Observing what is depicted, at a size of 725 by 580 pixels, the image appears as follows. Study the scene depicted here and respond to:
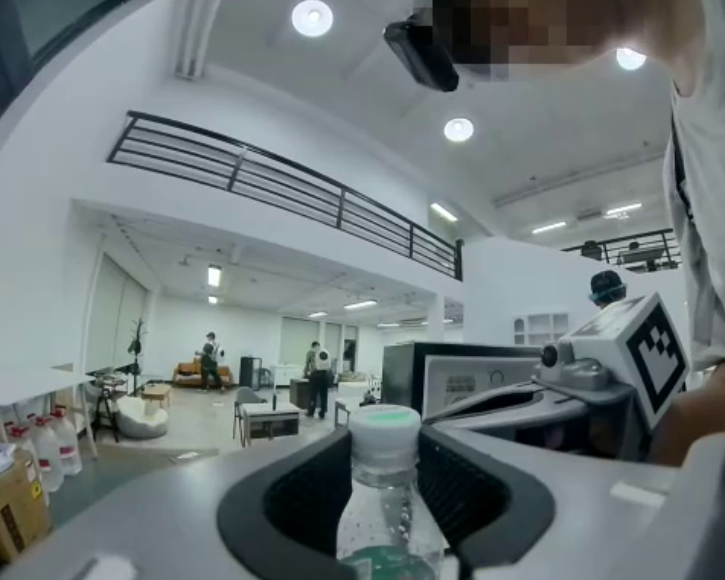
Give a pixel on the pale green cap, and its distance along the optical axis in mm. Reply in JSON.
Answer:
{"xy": [386, 440], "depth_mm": 93}

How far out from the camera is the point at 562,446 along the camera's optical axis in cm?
9.6

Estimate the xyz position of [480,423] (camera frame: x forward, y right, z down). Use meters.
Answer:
(0.121, 0.075, 0.086)

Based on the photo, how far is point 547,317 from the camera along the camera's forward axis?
3185 mm

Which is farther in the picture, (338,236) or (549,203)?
(549,203)

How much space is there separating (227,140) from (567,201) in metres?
8.239

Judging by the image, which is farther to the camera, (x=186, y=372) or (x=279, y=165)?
(x=186, y=372)

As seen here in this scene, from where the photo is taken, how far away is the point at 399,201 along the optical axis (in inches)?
176.08

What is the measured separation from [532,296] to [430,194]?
10.937ft

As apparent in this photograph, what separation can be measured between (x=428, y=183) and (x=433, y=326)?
3.277m

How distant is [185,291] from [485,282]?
24.121 feet

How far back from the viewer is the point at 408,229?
4.366 metres

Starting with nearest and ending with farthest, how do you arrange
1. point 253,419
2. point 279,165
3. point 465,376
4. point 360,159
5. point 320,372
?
point 465,376 < point 253,419 < point 279,165 < point 360,159 < point 320,372

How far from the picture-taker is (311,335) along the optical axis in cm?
691.6

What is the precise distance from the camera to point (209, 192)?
7.398ft

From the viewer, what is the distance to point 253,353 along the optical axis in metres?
6.486

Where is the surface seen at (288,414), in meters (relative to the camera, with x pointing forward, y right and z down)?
(2.373, -0.876, 1.419)

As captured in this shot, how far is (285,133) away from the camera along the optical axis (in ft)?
10.356
